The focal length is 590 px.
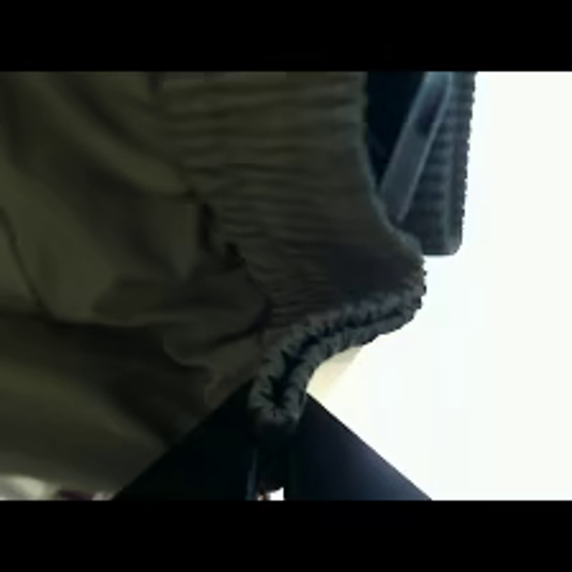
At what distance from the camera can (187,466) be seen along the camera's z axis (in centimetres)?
11.1

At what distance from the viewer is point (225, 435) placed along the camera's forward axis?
0.125 m

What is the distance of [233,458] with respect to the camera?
0.377 feet

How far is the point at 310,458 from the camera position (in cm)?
11.5

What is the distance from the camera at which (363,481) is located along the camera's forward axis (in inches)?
4.16

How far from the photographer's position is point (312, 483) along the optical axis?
10.7 centimetres

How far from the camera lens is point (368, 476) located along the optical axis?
4.23 inches

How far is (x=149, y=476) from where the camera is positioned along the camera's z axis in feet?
0.351
